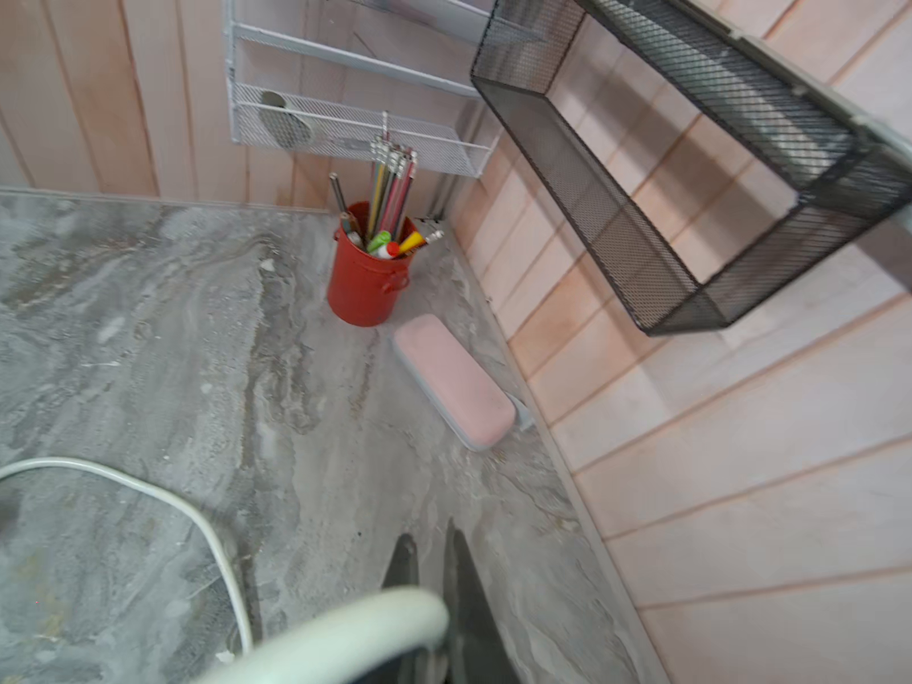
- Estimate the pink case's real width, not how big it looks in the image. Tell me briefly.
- 2.8 inches or so.
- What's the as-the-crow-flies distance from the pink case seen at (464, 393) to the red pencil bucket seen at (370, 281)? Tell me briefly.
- approx 6.4 inches
